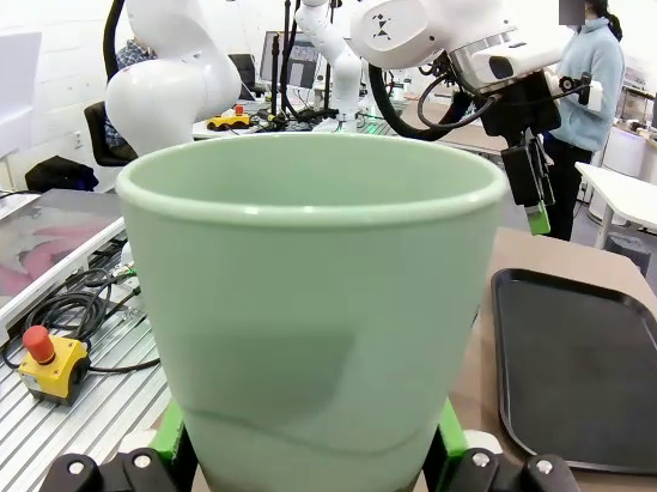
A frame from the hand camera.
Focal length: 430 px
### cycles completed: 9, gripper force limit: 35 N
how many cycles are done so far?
9 cycles

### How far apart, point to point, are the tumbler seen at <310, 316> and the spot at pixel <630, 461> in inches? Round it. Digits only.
16

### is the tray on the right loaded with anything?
No, the black tray looks empty.

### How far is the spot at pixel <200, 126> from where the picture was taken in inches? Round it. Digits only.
71

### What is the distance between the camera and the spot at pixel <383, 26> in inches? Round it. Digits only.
16

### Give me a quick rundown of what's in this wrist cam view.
A pale green cup fills the middle of the view, with green-tipped gripper fingers on either side of its lower part. There's a black tray on a brown surface to the right and a yellow box with a red button on a slatted metal surface to the left. Behind are white robot arms, desks and a couple of people in a bright lab.

